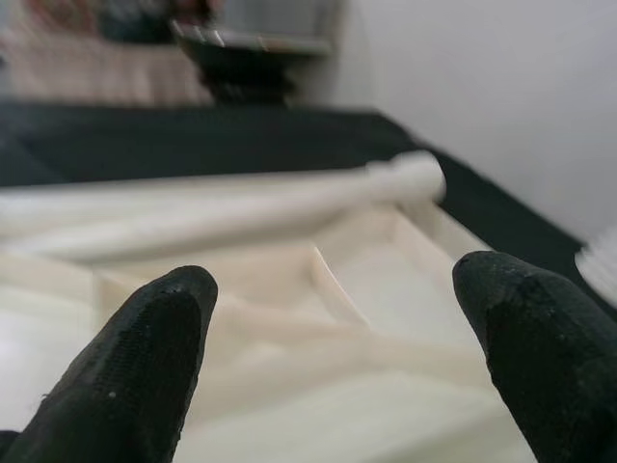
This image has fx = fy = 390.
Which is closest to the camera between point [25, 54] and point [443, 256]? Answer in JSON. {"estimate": "point [443, 256]"}
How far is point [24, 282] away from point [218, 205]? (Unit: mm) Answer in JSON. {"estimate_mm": 148}
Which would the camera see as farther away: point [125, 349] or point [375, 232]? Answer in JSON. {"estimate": "point [375, 232]"}
